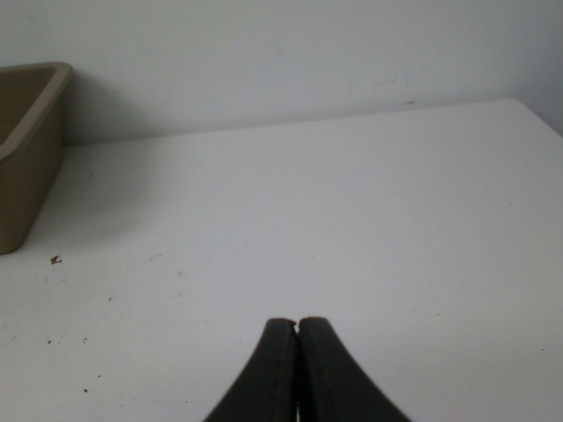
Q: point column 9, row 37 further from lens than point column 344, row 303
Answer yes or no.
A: yes
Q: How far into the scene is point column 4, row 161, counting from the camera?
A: 0.363 metres.
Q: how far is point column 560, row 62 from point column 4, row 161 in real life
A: 0.557 metres
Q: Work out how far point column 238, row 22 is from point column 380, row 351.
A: I'd say 0.362 metres.
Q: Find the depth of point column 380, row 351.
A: Depth: 0.317 metres.
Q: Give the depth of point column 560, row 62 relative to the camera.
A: About 0.588 metres from the camera.
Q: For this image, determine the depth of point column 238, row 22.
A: About 0.533 metres from the camera.
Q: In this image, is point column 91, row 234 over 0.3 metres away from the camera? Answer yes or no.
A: yes
